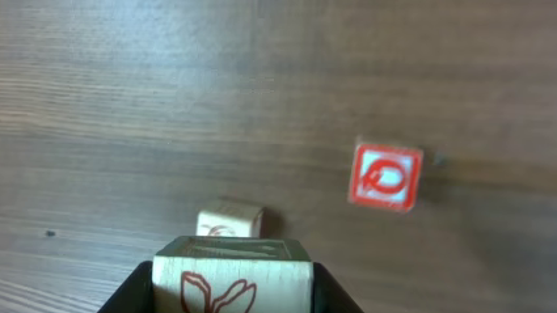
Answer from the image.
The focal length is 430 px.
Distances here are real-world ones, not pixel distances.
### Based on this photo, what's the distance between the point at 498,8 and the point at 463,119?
approximately 5.7 cm

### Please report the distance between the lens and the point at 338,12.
approximately 22.9 cm

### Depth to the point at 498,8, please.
approximately 21.6 cm

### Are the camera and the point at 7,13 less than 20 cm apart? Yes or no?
no

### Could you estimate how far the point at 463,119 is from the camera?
approximately 23.0 cm

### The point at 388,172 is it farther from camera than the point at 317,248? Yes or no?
no

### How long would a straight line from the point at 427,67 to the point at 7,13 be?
approximately 27.0 cm

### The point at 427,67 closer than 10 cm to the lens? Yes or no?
no

